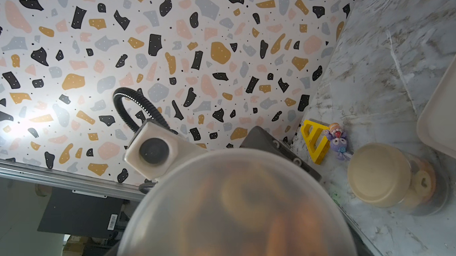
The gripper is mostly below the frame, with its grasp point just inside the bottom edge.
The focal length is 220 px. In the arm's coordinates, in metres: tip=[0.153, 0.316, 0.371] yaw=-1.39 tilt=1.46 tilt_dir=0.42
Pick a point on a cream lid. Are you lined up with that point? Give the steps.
Cream lid: pixel (379, 175)
Going straight down, the gripper lands at: (239, 249)
Offset right in the picture ≈ -0.055 m (as if seen from straight overhead; perspective puts the point's pixel right of the landing spot)
Offset up in the picture ≈ 0.144 m
Picture right, in the arm's axes = (cos(yaw), sin(yaw)) = (cos(-1.39), sin(-1.39)) = (0.180, -0.984)
Picture up, in the arm's axes = (-sin(yaw), cos(yaw)) = (0.984, 0.180)
Move = offset right × picture right + offset up × picture up = -0.055 × (0.180, -0.984) + 0.144 × (0.984, 0.180) = (0.132, 0.080) m
New position = tip + move = (0.153, 0.316) + (0.132, 0.080) = (0.285, 0.396) m
Length of the move = √(0.132² + 0.080²) = 0.154 m
Lined up (within 0.02 m)? 0.154 ≥ 0.02, so no
